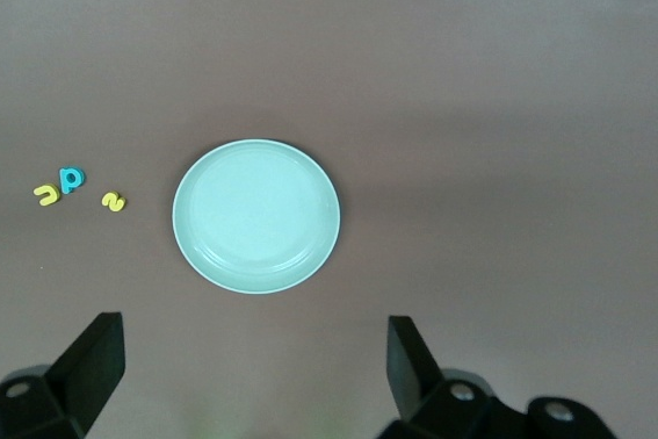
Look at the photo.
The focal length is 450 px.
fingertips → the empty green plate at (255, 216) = 39 centimeters
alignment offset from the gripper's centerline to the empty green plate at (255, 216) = left by 3 centimeters, down by 5 centimeters
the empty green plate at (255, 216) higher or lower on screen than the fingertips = higher
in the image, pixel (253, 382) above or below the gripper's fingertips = below
